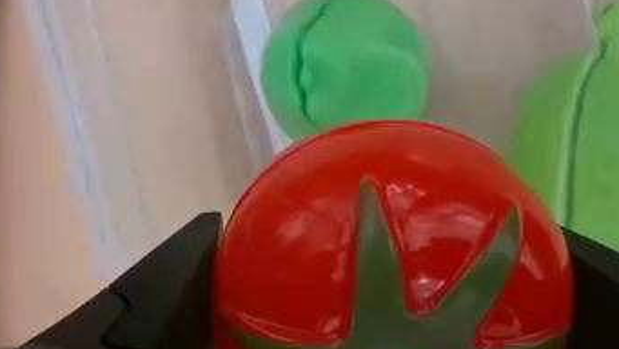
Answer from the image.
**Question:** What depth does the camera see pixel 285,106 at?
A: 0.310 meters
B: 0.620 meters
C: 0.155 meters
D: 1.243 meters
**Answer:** C

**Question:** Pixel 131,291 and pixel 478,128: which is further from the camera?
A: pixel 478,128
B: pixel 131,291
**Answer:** A

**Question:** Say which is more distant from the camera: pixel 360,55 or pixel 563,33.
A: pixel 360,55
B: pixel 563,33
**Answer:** B

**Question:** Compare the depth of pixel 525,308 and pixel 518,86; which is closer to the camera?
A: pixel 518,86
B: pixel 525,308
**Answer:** B

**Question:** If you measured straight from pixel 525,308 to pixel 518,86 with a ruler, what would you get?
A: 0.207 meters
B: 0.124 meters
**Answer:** B

